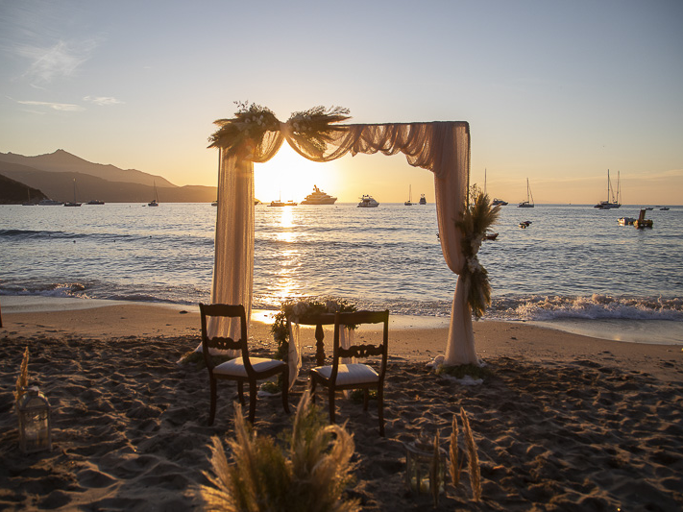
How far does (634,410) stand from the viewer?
4.32m

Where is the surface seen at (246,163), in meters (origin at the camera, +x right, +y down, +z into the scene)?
(-1.26, -1.22, 5.95)

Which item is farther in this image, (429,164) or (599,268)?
(599,268)

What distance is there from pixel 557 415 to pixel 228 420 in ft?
10.2

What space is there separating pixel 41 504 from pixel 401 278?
44.6ft

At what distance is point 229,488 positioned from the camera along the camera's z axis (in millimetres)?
1582

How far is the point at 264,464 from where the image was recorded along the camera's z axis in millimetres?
1589

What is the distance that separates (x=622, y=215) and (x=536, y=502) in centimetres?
8096

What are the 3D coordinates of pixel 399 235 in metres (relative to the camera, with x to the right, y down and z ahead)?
(4.53, -1.58, 34.85)

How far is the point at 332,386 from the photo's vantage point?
4.02m

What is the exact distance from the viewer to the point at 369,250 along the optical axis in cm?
2532

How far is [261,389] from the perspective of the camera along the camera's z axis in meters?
5.02

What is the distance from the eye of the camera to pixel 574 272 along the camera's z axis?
17035 mm

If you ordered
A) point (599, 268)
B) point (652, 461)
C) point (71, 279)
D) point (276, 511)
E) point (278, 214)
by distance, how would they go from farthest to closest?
1. point (278, 214)
2. point (599, 268)
3. point (71, 279)
4. point (652, 461)
5. point (276, 511)

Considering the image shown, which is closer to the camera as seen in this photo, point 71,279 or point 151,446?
point 151,446

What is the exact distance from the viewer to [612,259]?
66.5ft

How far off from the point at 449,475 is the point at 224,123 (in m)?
4.74

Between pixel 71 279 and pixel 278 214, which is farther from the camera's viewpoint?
pixel 278 214

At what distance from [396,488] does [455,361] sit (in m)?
2.65

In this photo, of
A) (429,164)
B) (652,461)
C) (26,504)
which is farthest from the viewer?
(429,164)

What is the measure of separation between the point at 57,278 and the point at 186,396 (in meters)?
12.8

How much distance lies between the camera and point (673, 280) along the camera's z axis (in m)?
14.7

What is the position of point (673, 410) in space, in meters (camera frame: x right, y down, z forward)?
(3.26, 1.52, 4.30)
